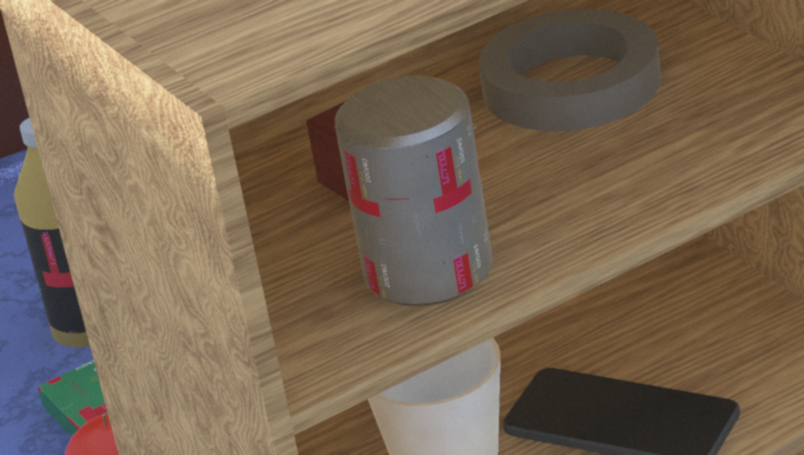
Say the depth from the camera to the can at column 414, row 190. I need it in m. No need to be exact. around 1.3 metres
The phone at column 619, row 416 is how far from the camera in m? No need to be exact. around 1.5 metres
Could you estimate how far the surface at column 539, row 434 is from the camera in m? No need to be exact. around 1.5 metres
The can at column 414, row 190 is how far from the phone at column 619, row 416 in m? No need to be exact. around 0.3 metres
